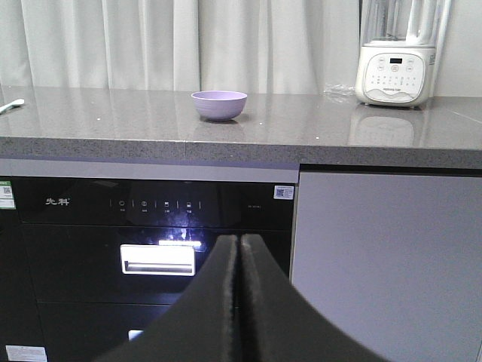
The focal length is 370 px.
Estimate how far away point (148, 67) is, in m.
1.300
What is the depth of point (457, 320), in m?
0.858
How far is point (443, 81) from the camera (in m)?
1.266
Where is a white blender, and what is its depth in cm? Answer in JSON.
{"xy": [401, 39], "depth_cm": 107.0}
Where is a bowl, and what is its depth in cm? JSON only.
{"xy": [215, 105], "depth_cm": 83.4}
